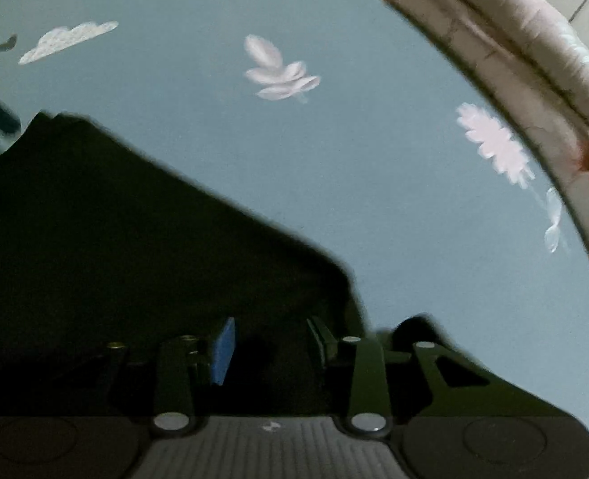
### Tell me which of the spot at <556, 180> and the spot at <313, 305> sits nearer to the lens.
the spot at <313, 305>

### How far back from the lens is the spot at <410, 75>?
roughly 16.4 in

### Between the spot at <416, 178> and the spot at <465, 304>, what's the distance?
roughly 5.3 in

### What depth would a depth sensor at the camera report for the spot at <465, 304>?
roughly 10.9 in

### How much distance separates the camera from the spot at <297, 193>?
roughly 10.8 in

